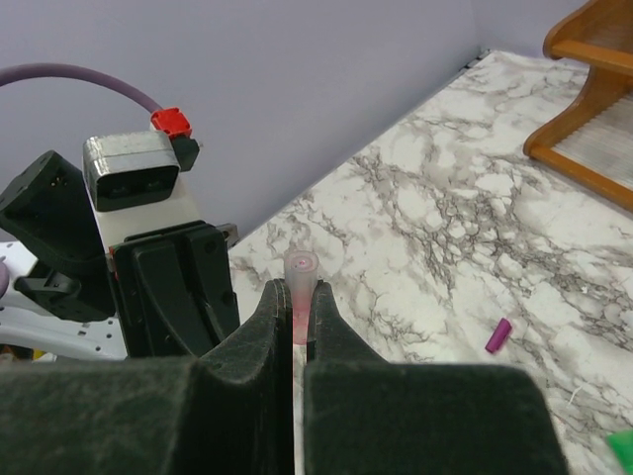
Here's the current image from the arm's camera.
* **sensor-to-purple cap at column 498, row 334 distance (centimeters):** 43.6
* **the spot at column 336, row 298 depth estimate (centimeters):** 58.0
* **the spot at column 54, row 322 z-depth (centimeters):** 44.9
* **the spot at column 271, row 132 distance from lens (centimeters):** 72.1
* **depth at the spot at column 457, row 16 (centimeters):** 76.0
* **range the purple cap at column 498, row 334 to the spot at column 336, row 298 (centimeters):** 23.0
